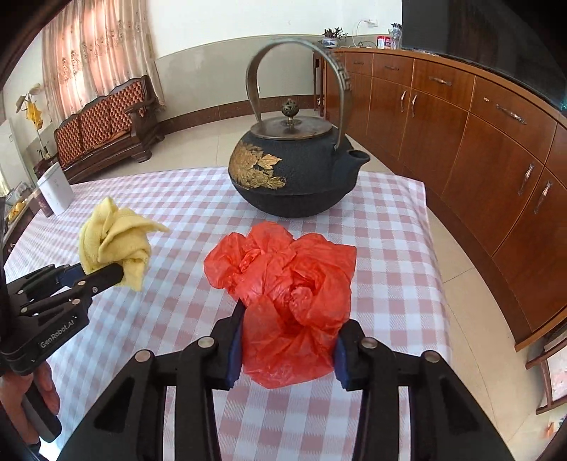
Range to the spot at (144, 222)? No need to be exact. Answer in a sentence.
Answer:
The spot at (144, 222) sits 16cm from the camera.
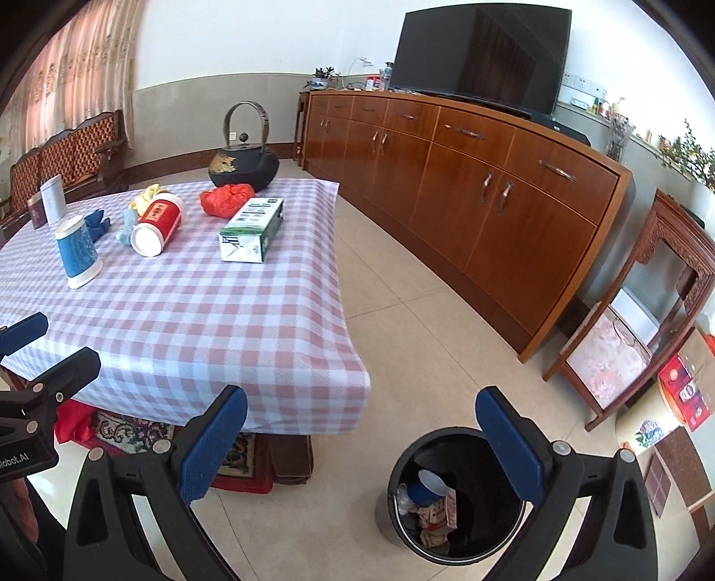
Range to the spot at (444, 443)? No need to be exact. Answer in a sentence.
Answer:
The spot at (444, 443) sits 43cm from the camera.
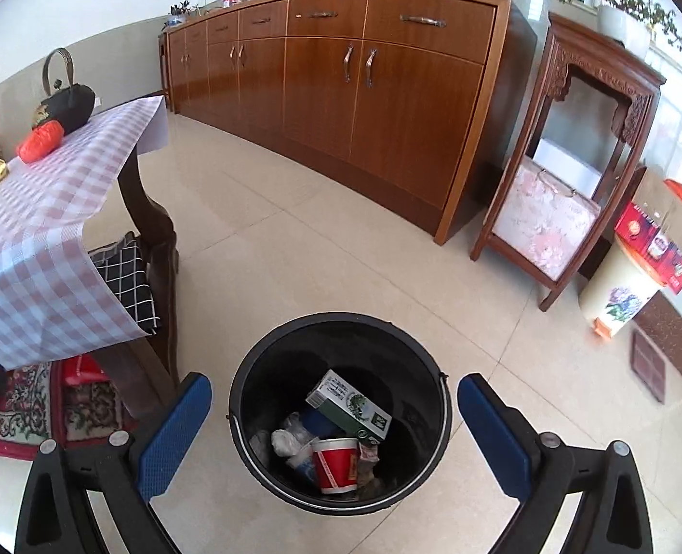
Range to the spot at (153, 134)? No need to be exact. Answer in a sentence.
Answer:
The spot at (153, 134) sits 50cm from the camera.
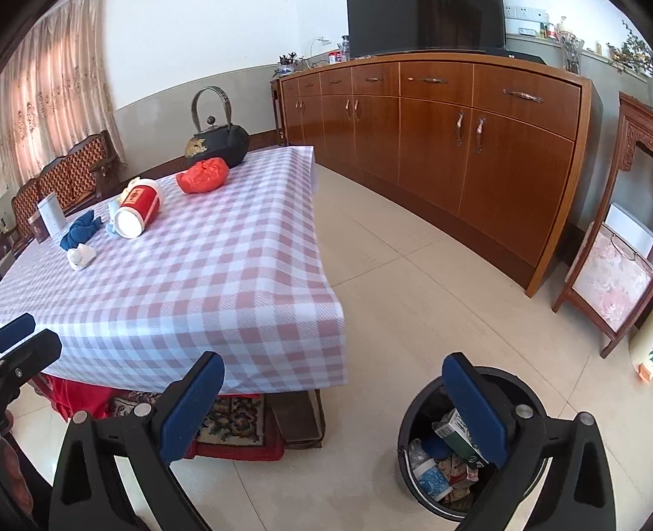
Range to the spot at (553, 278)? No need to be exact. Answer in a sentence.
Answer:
The spot at (553, 278) sits 77cm from the camera.
